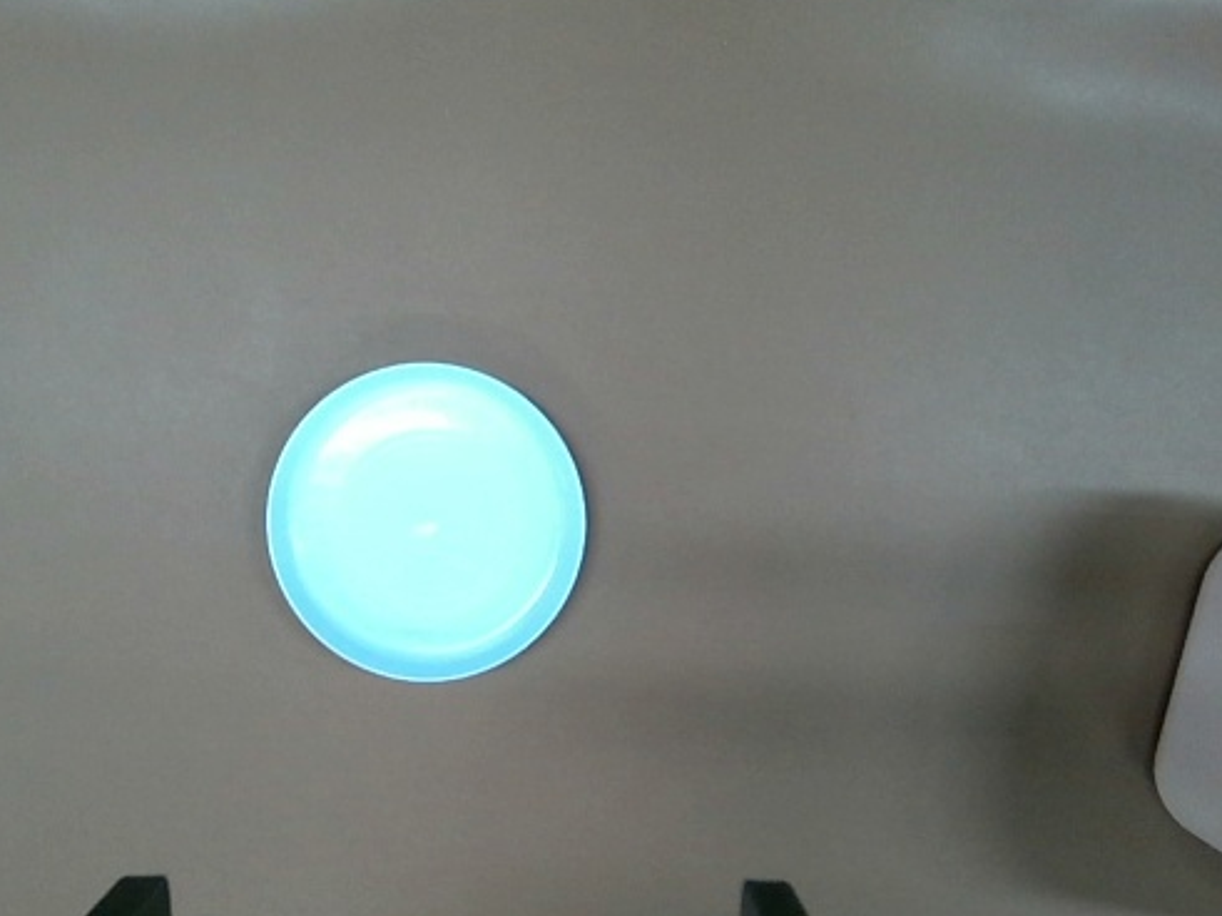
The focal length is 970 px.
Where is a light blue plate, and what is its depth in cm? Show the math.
Pixel: (426, 499)
Endpoints: (314, 410), (539, 635)
Size in pixels = √((539 - 314)² + (635 - 410)²) = 318 px
Physical size ≈ 18.7 cm
Depth = focal length · physical size / size in pixels = 970 · 18.7 / 318 = 57.0 cm
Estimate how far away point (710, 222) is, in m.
0.559
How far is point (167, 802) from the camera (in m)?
0.602
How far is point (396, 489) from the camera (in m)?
0.574
